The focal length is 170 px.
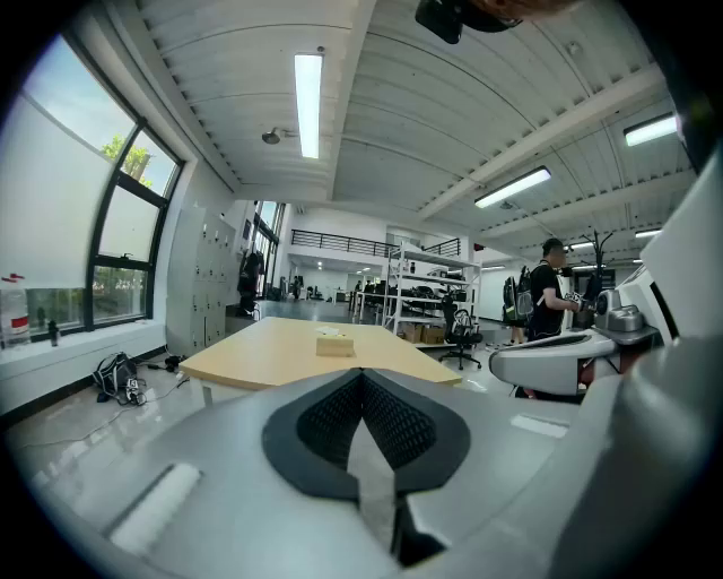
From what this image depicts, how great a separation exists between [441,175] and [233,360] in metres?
3.01

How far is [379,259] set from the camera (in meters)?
5.44

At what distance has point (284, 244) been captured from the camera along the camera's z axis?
4.77 m

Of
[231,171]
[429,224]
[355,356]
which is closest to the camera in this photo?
[355,356]

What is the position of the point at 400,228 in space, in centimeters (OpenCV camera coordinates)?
(128.0, -198.6, 555.8)

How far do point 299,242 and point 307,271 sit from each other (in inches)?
38.60

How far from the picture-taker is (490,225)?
3.35 meters

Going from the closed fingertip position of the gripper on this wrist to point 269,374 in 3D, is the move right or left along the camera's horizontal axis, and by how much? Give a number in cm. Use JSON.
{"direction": "left", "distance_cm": 30.6}

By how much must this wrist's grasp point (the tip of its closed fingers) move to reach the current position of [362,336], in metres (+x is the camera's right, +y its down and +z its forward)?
(-0.012, 0.265, 0.971)

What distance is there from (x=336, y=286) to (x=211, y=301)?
392.8 cm

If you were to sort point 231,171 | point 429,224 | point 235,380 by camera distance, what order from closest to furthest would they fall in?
1. point 235,380
2. point 231,171
3. point 429,224

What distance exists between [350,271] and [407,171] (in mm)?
3851

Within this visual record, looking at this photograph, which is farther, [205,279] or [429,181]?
[429,181]

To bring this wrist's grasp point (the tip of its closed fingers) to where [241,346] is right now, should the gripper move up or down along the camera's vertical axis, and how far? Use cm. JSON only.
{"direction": "down", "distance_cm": 19.9}

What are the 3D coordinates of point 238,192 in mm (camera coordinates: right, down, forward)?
(-2344, -1793, 2573)

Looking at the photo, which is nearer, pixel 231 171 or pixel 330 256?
pixel 231 171

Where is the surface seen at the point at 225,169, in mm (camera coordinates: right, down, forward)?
(-2179, -1880, 1943)

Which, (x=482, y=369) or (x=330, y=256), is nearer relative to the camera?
(x=482, y=369)

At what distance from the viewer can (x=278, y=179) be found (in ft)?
8.29

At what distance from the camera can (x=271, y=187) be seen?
268.9 cm

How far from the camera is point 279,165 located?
215.6 cm

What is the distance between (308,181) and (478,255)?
5715 mm

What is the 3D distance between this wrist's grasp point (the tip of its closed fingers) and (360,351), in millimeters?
736

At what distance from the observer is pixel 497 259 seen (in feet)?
15.61

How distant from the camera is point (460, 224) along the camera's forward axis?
362.6cm

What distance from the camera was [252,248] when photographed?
9.717 feet

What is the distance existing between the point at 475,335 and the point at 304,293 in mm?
4763
